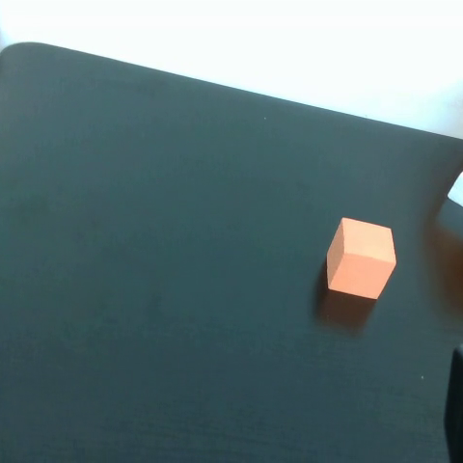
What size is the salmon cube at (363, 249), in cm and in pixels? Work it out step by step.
Real size ≈ 5.3 cm
Edge pixels: (353, 294), (369, 223)
Apparent size = sqrt((369 - 353)^2 + (294 - 223)^2) = 73 px
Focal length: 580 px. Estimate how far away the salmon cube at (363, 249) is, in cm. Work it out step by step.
Depth = focal length * real size / apparent size = 580 * 5.3 / 73 = 42.1 cm
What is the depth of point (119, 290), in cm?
36.9
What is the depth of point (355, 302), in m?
0.414
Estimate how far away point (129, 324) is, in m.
0.351
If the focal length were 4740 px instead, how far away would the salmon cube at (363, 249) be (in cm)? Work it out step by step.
Depth = focal length * real size / apparent size = 4740 * 5.3 / 73 = 344.1 cm
